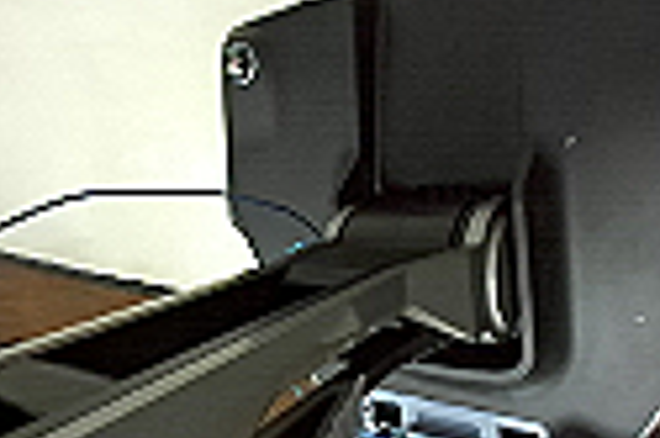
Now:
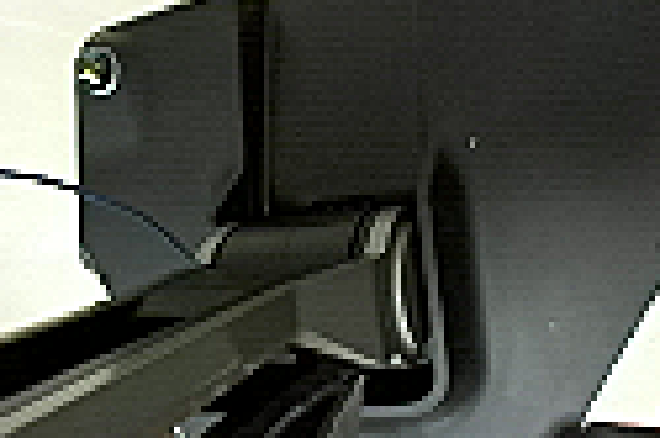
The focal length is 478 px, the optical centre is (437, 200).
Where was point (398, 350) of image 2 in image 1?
[488, 329]
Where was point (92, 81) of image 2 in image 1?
[235, 72]
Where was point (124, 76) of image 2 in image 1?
[260, 68]
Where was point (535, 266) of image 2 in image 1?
[626, 262]
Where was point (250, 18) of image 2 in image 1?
[365, 13]
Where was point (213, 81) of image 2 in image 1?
[334, 74]
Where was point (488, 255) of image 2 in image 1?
[579, 249]
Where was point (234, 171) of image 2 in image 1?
[351, 158]
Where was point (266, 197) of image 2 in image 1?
[378, 178]
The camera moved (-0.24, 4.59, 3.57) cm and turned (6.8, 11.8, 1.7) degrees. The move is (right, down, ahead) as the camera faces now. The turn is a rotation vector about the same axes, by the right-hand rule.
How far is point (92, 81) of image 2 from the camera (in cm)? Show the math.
Match in image 1: (235, 72)
Lens distortion: small
Corrected for the turn = (235, 72) rotated by (-6.8, -11.8, -1.7) degrees = (110, 128)
Disparity in y = 128 - 81 = 47 px
Pixels from centre = 128 - 200 = -72 px
Depth = (focal length × move down - pixels from centre × move ahead) / disparity = (478 × 4.59 - (-72) × 3.57) / 47 = (2194.02 - (-257.04)) / 47 = 2451.06 / 47 = 52.2 cm
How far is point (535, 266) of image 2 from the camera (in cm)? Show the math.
Match in image 1: (626, 262)
Lens distortion: small
Corrected for the turn = (626, 262) rotated by (-6.8, -11.8, -1.7) degrees = (524, 312)
Disparity in y = 312 - 266 = 46 px
Pixels from centre = 312 - 200 = 112 px
Depth = (focal length × move down - pixels from centre × move ahead) / disparity = (478 × 4.59 - 112 × 3.57) / 46 = (2194.02 - 399.84) / 46 = 1794.18 / 46 = 39.0 cm
